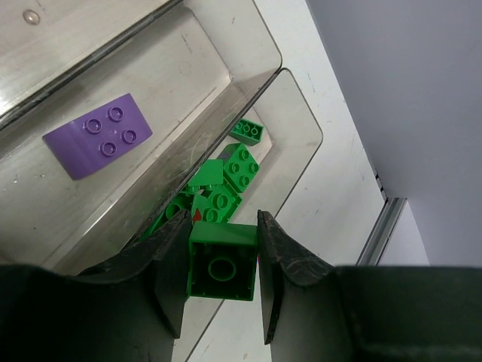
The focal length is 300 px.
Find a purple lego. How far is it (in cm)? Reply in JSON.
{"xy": [96, 139], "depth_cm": 18.0}
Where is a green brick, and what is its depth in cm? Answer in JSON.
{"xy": [242, 167], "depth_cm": 25.8}
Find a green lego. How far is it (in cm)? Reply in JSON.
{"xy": [223, 249], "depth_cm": 13.5}
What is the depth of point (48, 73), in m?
0.180
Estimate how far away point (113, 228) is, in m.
0.195
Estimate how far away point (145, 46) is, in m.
0.221
